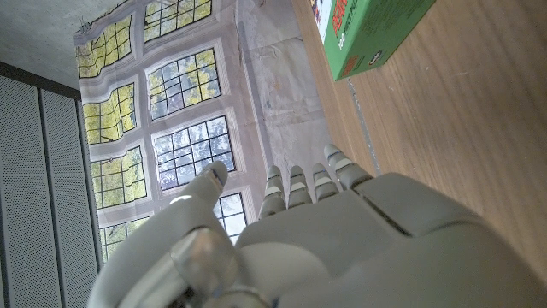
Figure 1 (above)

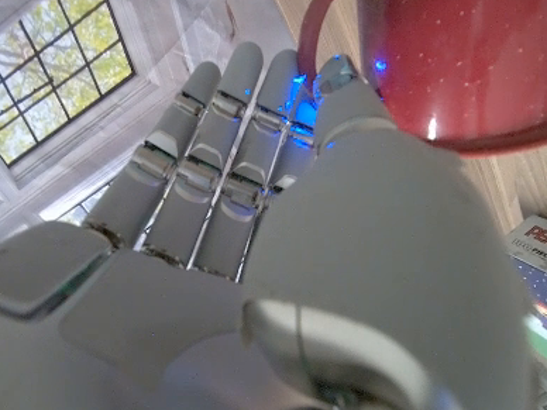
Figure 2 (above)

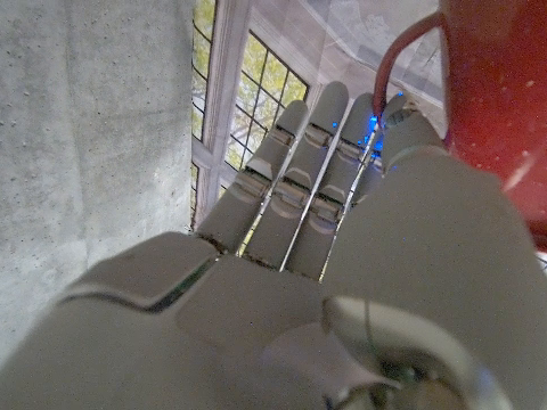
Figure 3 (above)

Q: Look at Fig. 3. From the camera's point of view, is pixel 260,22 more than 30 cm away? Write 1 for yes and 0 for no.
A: 1
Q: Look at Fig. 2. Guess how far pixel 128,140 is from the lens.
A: Roughly 53.7 cm
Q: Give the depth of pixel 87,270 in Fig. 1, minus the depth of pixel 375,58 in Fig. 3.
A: 65.8 cm
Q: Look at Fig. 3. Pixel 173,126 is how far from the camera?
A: Roughly 84.8 cm
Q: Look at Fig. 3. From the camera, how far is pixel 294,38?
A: Roughly 50.8 cm
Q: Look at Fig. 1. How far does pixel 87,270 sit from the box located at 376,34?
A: Roughly 167.2 cm
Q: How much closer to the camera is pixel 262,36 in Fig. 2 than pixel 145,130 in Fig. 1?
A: 15.0 cm
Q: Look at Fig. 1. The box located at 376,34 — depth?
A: Roughly 14.9 cm
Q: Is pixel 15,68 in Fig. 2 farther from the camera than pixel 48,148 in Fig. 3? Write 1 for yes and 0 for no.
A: 0
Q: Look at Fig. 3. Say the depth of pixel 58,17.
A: Roughly 48.8 cm
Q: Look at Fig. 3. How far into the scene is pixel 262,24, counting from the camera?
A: Roughly 52.1 cm
